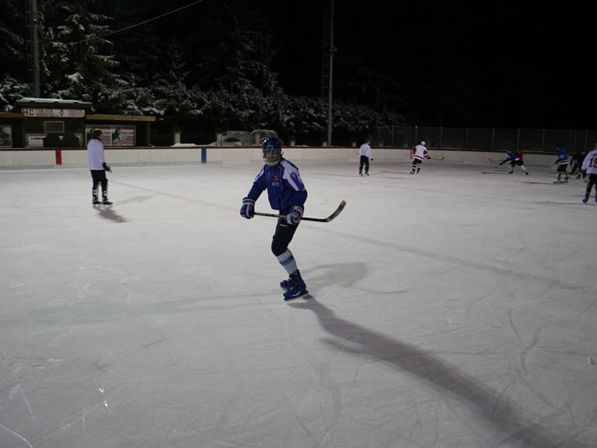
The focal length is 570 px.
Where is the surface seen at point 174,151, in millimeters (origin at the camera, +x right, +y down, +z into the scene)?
(-5384, -3129, 24621)

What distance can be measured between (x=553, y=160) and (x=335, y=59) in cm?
2596

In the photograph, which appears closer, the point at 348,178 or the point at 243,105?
the point at 348,178

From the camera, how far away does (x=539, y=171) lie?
25.4 meters

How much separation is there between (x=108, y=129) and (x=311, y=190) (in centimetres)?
1569

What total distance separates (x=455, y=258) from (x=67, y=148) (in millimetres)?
18525

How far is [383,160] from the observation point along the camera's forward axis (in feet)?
105

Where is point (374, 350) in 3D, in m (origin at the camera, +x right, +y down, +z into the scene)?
(0.55, 0.91, 4.06)

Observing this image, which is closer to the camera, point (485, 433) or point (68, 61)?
point (485, 433)

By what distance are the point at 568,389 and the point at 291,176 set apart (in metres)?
2.82

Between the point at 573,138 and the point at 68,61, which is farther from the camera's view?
the point at 68,61

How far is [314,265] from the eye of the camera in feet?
22.0

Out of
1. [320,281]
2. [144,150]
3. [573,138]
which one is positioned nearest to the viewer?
[320,281]

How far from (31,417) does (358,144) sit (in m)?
41.2

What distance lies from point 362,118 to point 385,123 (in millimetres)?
2281

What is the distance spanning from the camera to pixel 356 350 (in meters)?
4.08

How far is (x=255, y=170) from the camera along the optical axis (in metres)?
22.7

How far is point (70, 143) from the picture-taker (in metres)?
24.9

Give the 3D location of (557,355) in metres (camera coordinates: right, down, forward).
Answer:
(1.83, 0.93, 4.04)

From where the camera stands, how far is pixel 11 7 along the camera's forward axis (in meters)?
34.6

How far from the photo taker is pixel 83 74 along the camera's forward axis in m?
35.1

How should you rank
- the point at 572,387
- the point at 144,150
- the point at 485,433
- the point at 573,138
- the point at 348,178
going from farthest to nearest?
1. the point at 573,138
2. the point at 144,150
3. the point at 348,178
4. the point at 572,387
5. the point at 485,433

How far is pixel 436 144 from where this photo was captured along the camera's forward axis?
35281 millimetres
